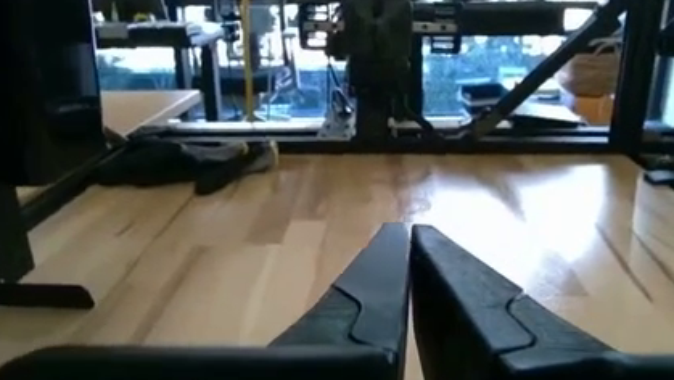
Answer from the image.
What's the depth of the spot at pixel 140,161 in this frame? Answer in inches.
26.9 in.
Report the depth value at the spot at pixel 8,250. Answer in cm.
41.7 cm.
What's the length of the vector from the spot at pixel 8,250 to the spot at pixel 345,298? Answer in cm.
43.3 cm.
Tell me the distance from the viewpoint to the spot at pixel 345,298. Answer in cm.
7.2 cm.
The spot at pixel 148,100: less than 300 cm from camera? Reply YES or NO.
YES.
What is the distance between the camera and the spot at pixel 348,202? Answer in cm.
60.8 cm.
